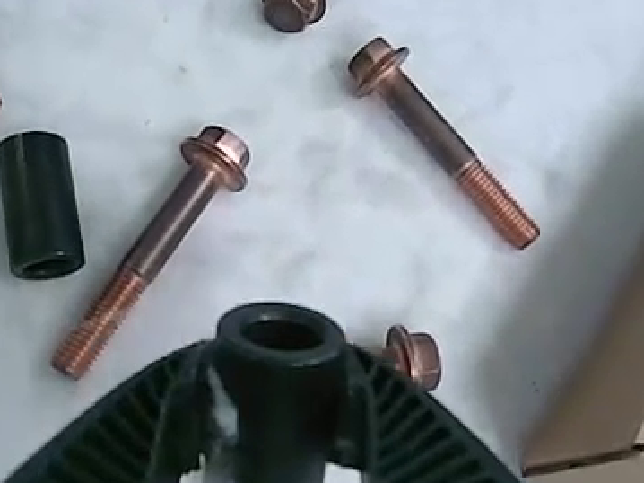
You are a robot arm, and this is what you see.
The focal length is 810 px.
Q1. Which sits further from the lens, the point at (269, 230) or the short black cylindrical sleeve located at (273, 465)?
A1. The point at (269, 230).

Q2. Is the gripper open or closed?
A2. The gripper is closed around a black cylindrical piece.

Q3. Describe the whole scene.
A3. Several copper-coloured flanged bolts lie spread out on a white surface, some only partly in view. A black hollow cylinder lies on the left, and a similar black piece sits between dark ribbed fingers at the bottom. Part of a brown cardboard-like object is visible on the right.

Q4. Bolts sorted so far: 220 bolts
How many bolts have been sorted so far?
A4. 220 bolts

